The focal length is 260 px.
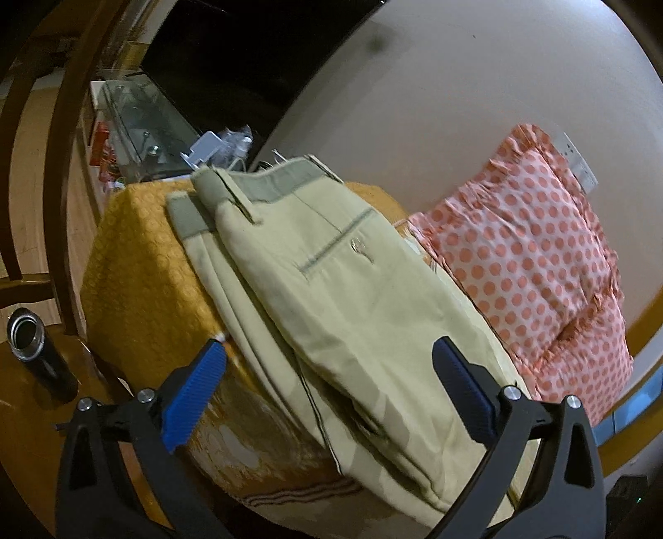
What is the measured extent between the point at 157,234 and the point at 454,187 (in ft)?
2.15

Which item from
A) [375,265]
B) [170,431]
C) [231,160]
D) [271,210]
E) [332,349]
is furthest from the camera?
[231,160]

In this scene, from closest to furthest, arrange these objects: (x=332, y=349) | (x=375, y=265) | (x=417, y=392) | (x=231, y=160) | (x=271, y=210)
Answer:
(x=332, y=349), (x=417, y=392), (x=271, y=210), (x=375, y=265), (x=231, y=160)

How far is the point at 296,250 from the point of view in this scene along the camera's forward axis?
17.0cm

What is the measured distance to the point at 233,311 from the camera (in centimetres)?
11.8

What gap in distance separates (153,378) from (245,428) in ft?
0.40

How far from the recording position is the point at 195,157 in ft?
1.70

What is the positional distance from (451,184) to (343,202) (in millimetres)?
494

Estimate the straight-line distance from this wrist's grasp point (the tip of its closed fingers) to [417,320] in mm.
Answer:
98

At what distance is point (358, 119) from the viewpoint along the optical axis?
0.64m

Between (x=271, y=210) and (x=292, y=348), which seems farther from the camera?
(x=271, y=210)

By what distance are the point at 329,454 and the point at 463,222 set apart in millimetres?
519

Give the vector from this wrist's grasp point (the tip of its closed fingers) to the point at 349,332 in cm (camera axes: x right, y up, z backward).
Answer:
(1.1, 0.0, -1.3)

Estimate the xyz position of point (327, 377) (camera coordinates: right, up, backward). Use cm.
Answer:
(-0.2, -5.0, -11.3)

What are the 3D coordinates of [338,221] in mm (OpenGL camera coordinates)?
(6, 42, -212)

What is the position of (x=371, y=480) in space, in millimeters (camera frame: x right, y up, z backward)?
(20, -105, -95)

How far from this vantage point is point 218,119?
636 millimetres

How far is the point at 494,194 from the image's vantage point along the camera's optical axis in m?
0.47

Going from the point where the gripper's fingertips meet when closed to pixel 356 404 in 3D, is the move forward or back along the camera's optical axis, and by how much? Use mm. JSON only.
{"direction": "back", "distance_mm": 23}

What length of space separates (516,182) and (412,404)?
0.56 m

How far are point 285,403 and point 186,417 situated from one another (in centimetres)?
5.1

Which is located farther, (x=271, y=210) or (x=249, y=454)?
(x=271, y=210)

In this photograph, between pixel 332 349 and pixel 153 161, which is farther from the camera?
pixel 153 161

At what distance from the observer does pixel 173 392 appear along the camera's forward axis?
65 millimetres

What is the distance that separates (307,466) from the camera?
4.21 inches

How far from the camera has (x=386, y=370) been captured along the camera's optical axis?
5.71 inches

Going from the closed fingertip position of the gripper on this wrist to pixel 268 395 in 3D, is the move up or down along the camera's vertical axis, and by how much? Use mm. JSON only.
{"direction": "down", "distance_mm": 24}
